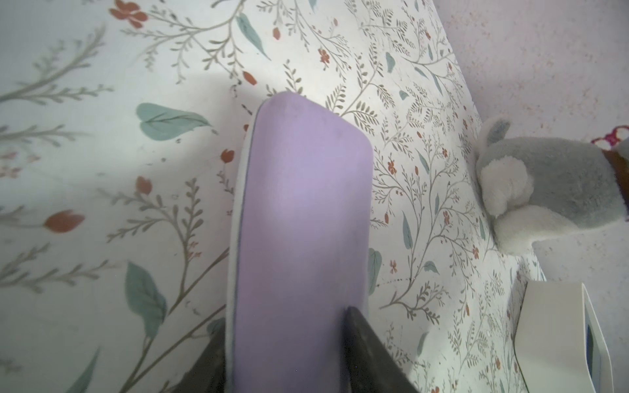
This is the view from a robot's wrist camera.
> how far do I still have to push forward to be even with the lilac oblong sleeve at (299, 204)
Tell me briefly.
About 0.015 m.
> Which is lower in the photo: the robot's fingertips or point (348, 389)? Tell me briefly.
In the photo, point (348, 389) appears lower than the robot's fingertips.
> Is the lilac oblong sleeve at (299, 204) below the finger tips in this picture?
No.
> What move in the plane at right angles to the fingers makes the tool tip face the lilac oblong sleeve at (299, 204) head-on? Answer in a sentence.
It needs 0.000 m left and 0.045 m up.
